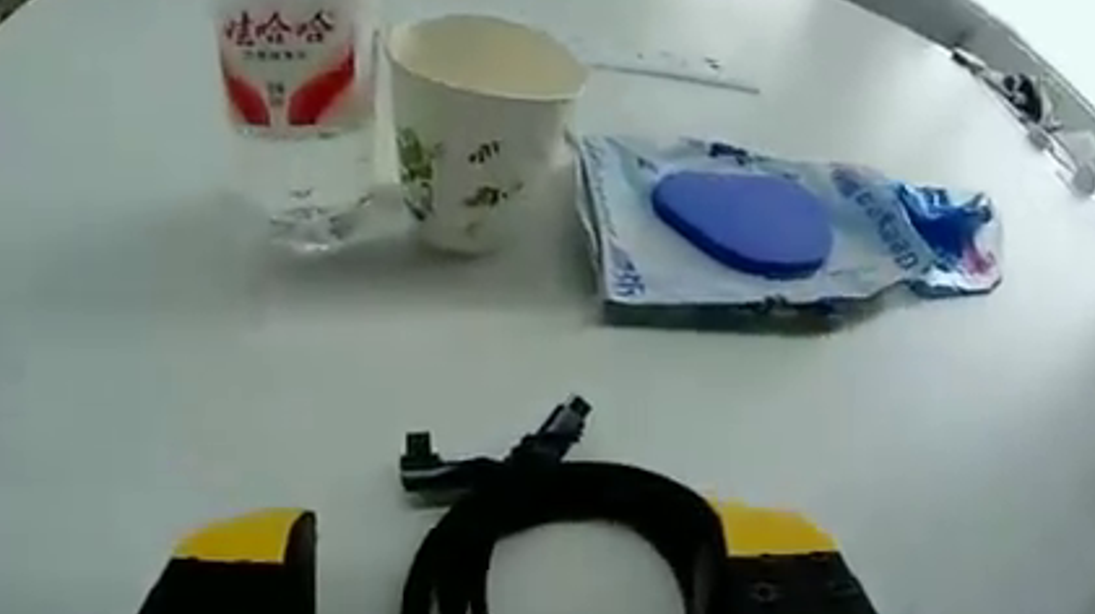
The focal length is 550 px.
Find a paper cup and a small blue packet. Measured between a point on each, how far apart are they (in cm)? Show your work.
Paper cup: pixel (474, 68), depth ≈ 21.1 cm
Small blue packet: pixel (948, 240), depth ≈ 29.6 cm
Difference across the image ≈ 33.0 cm
Depth difference = 29.6 - 21.1 = 8.5 cm
Distance = sqrt(difference across the image^2 + depth difference^2) = sqrt(33.0^2 + 8.5^2) = 34.1 cm
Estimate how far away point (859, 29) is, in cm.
73.9
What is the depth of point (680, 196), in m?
0.26
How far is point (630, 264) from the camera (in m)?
0.23
